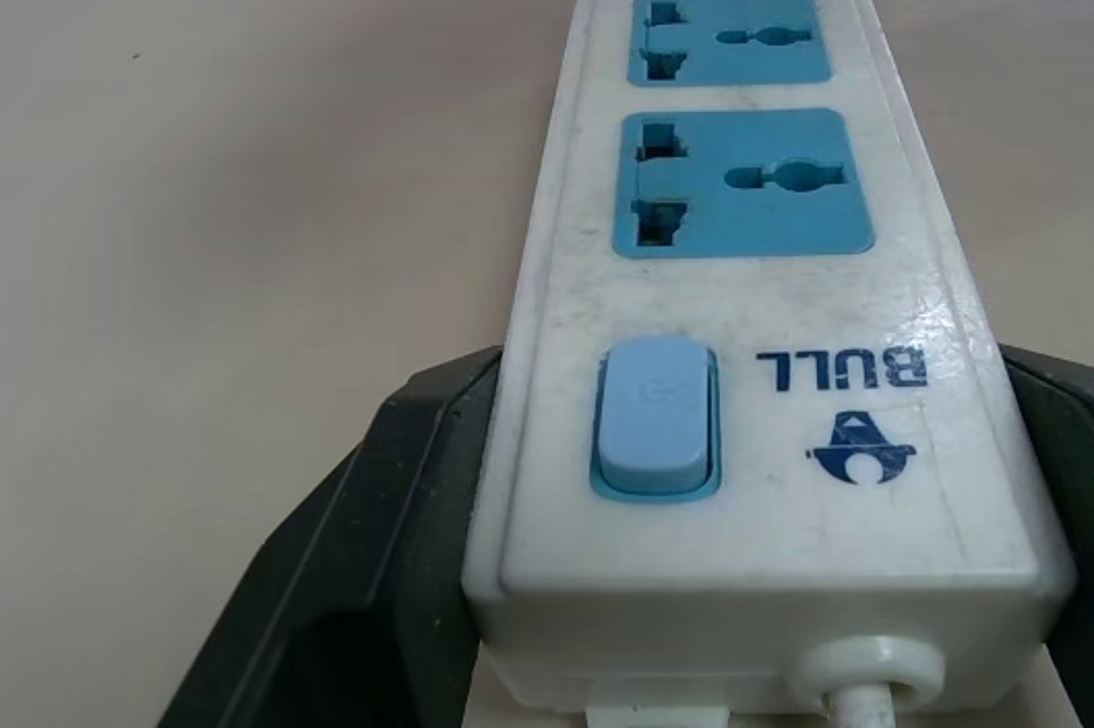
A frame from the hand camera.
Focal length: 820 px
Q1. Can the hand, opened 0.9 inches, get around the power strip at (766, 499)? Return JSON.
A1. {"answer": false}

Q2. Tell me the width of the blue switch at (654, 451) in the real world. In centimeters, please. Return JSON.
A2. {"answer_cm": 1.1}

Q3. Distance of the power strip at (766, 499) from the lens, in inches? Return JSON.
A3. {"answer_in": 3.0}

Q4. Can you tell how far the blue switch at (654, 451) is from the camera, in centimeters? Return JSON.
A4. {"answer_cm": 7.7}

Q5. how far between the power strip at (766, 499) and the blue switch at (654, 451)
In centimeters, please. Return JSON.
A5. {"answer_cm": 1.1}

